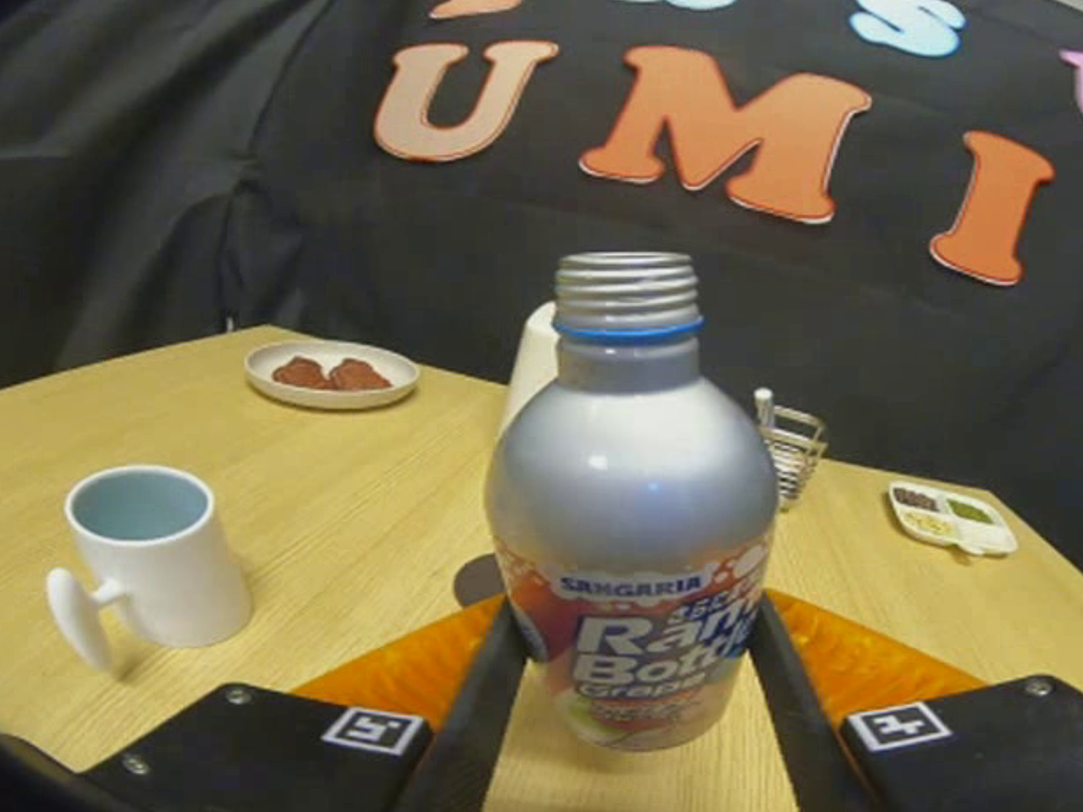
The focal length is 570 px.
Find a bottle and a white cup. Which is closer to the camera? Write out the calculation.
Bottle: at (633, 479), depth ≈ 10.3 cm
White cup: at (162, 518), depth ≈ 22.7 cm
Depths: 10.3 < 22.7
Closer to the camera: bottle
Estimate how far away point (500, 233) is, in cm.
88.0
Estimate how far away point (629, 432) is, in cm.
10.6
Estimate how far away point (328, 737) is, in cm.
6.4
